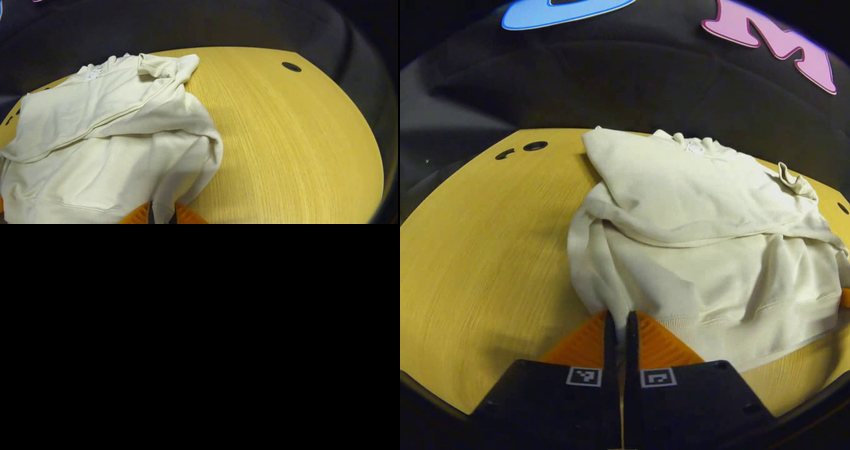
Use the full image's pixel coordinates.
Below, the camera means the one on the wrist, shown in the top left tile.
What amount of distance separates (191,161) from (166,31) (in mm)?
384

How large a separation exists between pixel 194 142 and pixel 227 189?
7.5cm

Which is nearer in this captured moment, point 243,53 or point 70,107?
point 70,107

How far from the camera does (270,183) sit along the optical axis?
15.3 centimetres

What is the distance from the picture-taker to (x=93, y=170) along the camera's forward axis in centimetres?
15.1

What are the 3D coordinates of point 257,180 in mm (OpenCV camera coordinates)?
(72, 83, 157)

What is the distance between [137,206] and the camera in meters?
0.122

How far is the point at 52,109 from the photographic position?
228 mm

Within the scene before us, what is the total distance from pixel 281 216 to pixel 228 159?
0.337 ft

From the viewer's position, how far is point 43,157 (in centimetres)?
15.1

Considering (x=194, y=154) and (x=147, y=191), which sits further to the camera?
(x=194, y=154)

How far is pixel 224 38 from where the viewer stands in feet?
1.420

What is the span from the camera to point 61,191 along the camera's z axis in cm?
11.2

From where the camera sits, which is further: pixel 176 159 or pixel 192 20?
pixel 192 20

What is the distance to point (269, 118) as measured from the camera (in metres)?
0.230

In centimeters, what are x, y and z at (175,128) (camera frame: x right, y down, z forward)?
(-2.9, 2.3, 19.5)

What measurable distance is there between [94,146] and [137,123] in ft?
0.241
